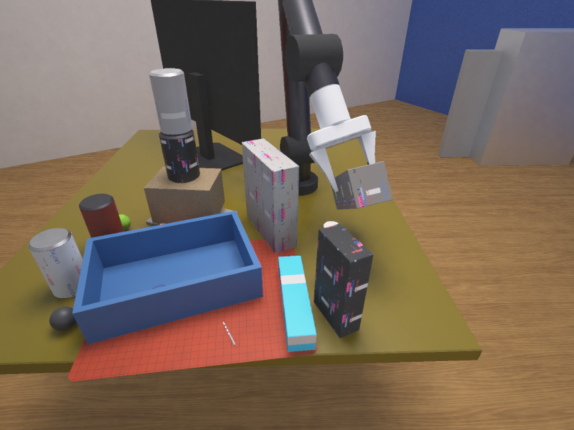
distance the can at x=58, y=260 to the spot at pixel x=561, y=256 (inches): 83.9
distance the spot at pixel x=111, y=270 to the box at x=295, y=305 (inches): 15.7
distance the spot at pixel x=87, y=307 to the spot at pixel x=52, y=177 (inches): 94.6
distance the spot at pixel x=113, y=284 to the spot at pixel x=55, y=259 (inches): 4.6
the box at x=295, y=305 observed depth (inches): 22.5
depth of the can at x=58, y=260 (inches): 23.1
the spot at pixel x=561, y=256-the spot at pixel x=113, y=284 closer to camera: spot at pixel x=113, y=284
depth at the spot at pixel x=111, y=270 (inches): 27.3
